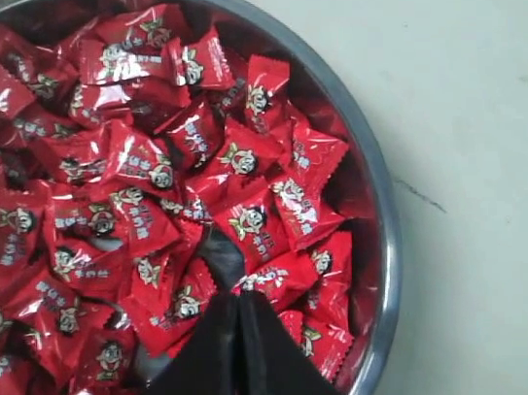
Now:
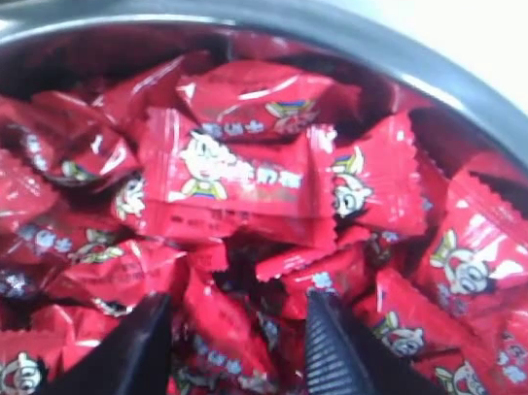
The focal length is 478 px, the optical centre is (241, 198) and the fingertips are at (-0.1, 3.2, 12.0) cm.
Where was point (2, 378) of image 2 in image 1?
[7, 217]
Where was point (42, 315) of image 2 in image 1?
[31, 184]
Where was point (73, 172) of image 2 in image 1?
[43, 80]
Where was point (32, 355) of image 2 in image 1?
[25, 209]
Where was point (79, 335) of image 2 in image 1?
[54, 194]
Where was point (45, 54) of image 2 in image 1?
[25, 19]
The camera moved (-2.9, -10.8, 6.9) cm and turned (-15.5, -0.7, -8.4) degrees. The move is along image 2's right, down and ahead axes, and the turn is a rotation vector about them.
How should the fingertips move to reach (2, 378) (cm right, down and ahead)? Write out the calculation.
Match in image 1: (7, 217)
Lens distortion: small
Corrected for the turn = (7, 217) rotated by (15.5, 0.7, 8.4) degrees = (15, 51)
Shift in y = 51 - 378 = -327 px
Pixels from centre = 51 - 198 = -147 px
Depth = (focal length * move down - pixels from centre * move ahead) / shift = (478 * (-10.8) - (-147) * 6.9) / (-327) = (-5162.4 - (-1014.3)) / (-327) = -4148.1 / (-327) = 12.7 cm
Right of the camera = (x - centre x) * depth / focal length = (2 - 241) * 12.7 / 478 = -6.3 cm
Down from the camera = (y - centre y) * depth / focal length = (378 - 198) * 12.7 / 478 = 4.8 cm
From the fingertips = (right, down, depth) - fingertips = (-6.3, 4.8, 12.7) - (-0.1, 3.2, 12.0) = (-6.2, 1.6, 0.7) cm
Would closing now pinch that exact spot? no
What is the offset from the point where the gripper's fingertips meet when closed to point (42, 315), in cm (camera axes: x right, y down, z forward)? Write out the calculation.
Match in image 1: (31, 184)
Lens distortion: small
Corrected for the turn = (31, 184) rotated by (15.5, 0.7, 8.4) degrees = (41, 19)
Shift in y = 19 - 315 = -296 px
Pixels from centre = 19 - 198 = -179 px
Depth = (focal length * move down - pixels from centre * move ahead) / shift = (478 * (-10.8) - (-179) * 6.9) / (-296) = (-5162.4 - (-1235.1)) / (-296) = -3927.3 / (-296) = 13.3 cm
Right of the camera = (x - centre x) * depth / focal length = (42 - 241) * 13.3 / 478 = -5.5 cm
Down from the camera = (y - centre y) * depth / focal length = (315 - 198) * 13.3 / 478 = 3.3 cm
From the fingertips = (right, down, depth) - fingertips = (-5.5, 3.3, 13.3) - (-0.1, 3.2, 12.0) = (-5.4, 0.1, 1.3) cm
Would closing now pinch that exact spot? no
